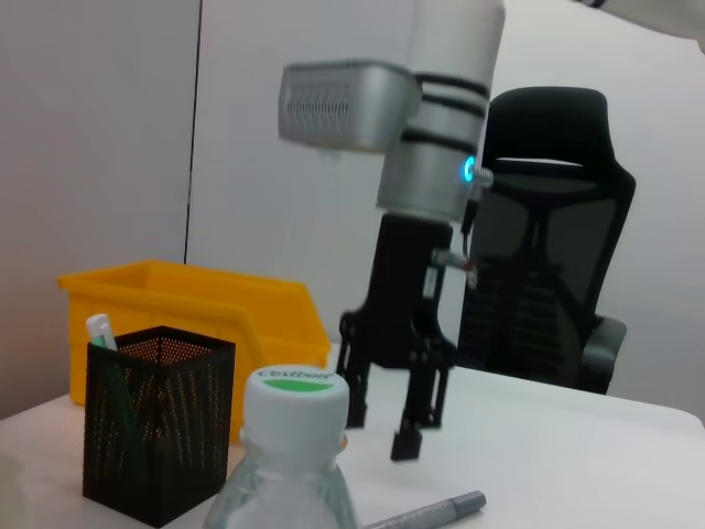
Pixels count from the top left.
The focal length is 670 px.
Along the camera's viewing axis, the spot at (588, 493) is 0.55 meters out.
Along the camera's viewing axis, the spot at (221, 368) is 0.47 meters out.
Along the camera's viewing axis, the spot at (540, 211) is 1.77 meters out.
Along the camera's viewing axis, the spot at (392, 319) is 0.45 meters out.
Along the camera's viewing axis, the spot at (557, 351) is 1.69 meters out.
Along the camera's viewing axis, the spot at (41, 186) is 0.67 meters out.
